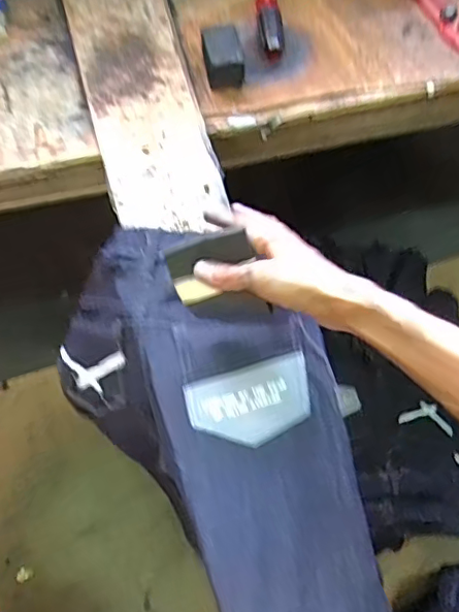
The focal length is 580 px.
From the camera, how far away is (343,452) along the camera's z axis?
53.0 cm

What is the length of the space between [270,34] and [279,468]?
55.6 cm

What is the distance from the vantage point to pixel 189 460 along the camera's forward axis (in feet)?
1.72

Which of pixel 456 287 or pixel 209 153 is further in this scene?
pixel 456 287

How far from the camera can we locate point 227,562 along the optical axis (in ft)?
1.60

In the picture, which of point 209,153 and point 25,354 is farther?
point 25,354

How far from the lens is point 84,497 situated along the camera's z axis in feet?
4.50

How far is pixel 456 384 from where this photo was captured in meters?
0.39

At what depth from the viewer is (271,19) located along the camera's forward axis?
0.77m

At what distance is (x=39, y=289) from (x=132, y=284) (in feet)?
2.93

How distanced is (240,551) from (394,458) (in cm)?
69.9

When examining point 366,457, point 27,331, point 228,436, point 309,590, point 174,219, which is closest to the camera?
point 309,590

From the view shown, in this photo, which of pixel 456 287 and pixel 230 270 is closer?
pixel 230 270

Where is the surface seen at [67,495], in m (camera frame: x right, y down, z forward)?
(-0.393, 0.461, 1.373)

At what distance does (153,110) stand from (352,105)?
0.849ft

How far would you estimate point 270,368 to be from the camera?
0.56 metres

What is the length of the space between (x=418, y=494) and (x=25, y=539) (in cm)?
89.3

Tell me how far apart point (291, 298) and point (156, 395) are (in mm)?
178

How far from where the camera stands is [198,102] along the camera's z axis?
0.73 meters

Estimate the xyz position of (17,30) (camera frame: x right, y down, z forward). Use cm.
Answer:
(-29.0, -37.3, 79.6)

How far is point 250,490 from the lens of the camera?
51.4 centimetres

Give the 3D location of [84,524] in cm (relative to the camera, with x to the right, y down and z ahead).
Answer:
(-34.7, 52.3, 135.0)

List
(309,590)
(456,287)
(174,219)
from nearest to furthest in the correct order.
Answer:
1. (309,590)
2. (174,219)
3. (456,287)
